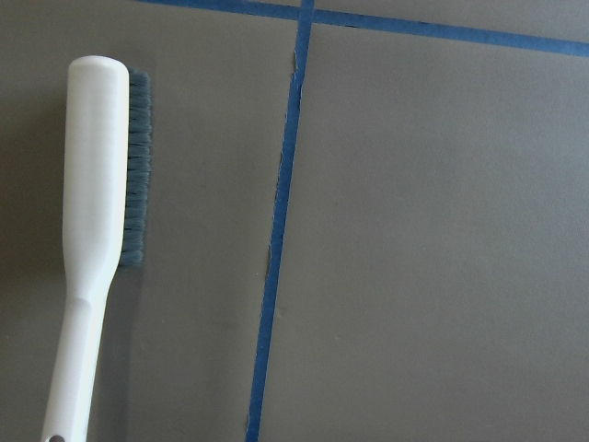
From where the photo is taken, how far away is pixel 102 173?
279mm

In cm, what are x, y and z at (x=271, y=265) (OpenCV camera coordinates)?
(-1.9, 3.6, 33.0)

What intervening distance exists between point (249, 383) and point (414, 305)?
143mm

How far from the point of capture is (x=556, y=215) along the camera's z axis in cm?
32.8

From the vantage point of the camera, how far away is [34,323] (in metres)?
0.335

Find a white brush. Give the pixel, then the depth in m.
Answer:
[97,183], 0.278 m

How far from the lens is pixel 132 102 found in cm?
32.2

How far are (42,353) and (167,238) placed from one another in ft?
0.446

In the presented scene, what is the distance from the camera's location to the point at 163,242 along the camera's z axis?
1.083ft

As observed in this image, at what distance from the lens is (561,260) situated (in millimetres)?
330

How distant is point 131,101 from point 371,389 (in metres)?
0.289

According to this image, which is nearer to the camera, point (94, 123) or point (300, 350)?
point (94, 123)

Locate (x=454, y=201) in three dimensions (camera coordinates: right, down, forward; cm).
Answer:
(12.2, -1.4, 32.7)

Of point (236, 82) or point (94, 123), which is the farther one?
point (236, 82)

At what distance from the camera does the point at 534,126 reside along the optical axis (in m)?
0.325

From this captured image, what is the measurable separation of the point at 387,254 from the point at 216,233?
5.26 inches

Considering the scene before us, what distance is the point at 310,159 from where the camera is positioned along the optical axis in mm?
326
